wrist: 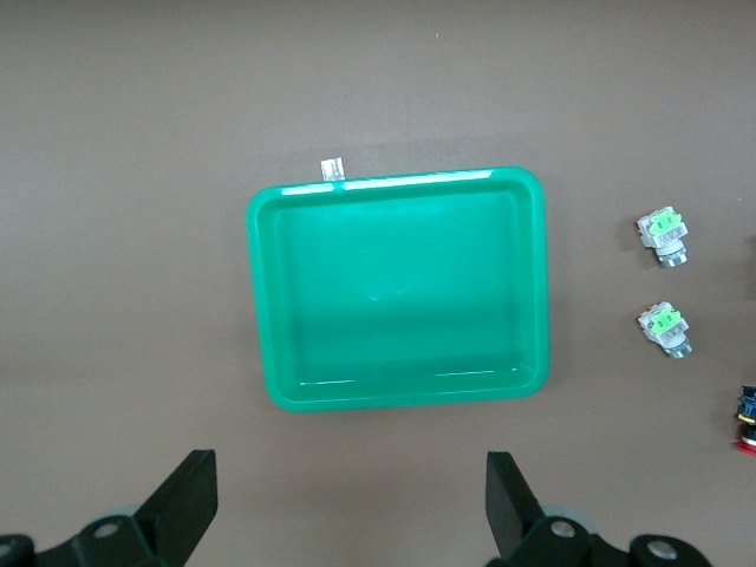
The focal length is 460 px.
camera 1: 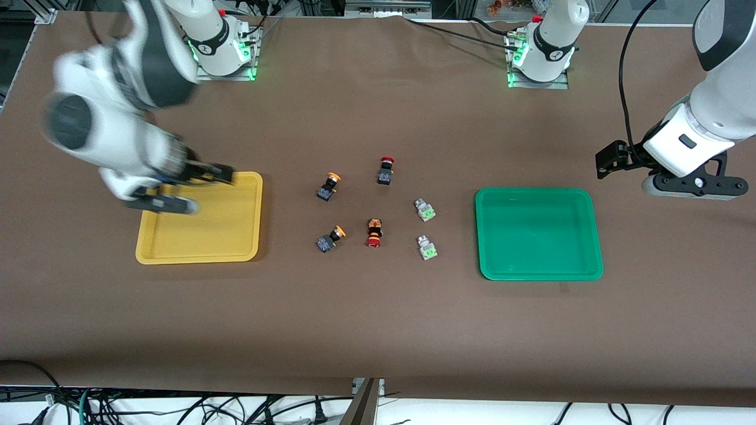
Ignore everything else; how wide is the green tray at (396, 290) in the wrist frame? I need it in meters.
0.332 meters
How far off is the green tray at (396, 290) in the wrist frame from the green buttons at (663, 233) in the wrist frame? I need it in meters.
0.311 meters
